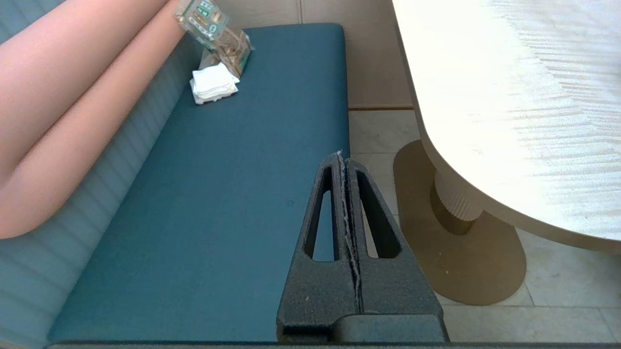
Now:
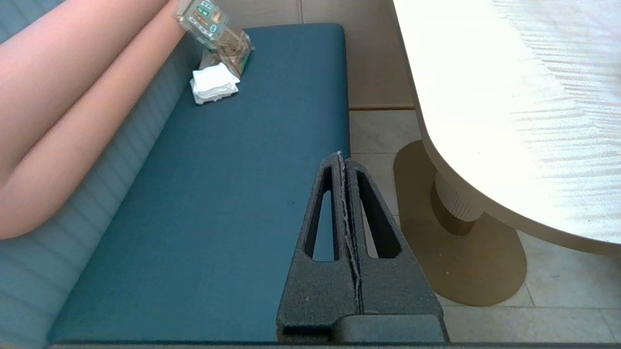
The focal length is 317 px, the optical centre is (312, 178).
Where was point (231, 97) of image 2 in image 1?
[230, 97]
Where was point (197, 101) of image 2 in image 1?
[196, 101]
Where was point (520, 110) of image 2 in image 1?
[518, 108]
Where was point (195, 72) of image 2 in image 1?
[194, 72]
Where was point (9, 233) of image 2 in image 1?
[10, 232]
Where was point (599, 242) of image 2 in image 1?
[596, 239]
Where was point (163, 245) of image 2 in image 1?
[163, 244]
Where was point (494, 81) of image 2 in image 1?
[492, 80]
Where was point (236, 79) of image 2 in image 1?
[236, 79]
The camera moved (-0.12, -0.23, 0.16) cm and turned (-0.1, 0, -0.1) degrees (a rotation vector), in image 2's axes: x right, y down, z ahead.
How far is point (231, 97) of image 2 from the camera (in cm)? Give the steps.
Match in image 1: (230, 97)
Lens distortion: small
Corrected for the turn = (230, 97) rotated by (0.1, 0, 0.1) degrees = (230, 96)
Shift in x = 230 - 231 = -1 px, too small to triangulate
Estimated depth ≈ 97.6 cm
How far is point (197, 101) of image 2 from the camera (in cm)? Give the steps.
Match in image 1: (196, 101)
Lens distortion: small
Corrected for the turn = (196, 101) rotated by (0.1, 0, 0.1) degrees = (196, 100)
Shift in x = 196 - 197 = -1 px, too small to triangulate
Estimated depth ≈ 94.6 cm
